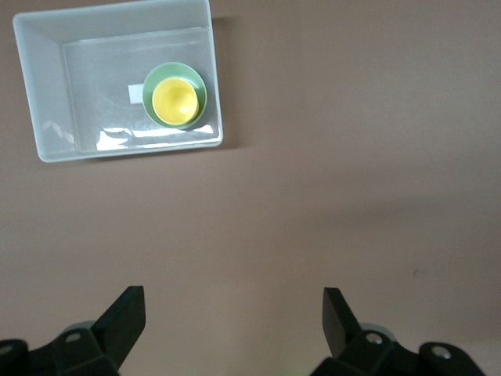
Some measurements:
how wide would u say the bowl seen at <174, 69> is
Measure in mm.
118
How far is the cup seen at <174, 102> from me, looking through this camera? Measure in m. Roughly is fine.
0.53
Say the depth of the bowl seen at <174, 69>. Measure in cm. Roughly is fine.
56
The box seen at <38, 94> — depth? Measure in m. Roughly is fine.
0.52
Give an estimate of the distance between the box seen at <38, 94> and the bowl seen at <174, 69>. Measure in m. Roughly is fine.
0.24
